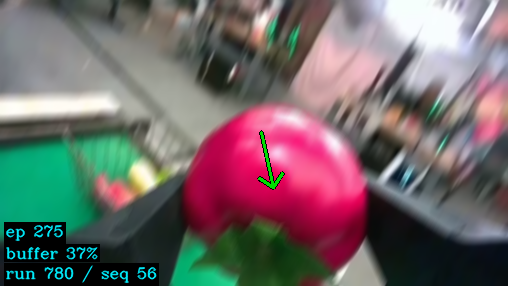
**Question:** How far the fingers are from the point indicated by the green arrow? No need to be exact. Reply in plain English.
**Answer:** I estimate 3 centimeters.

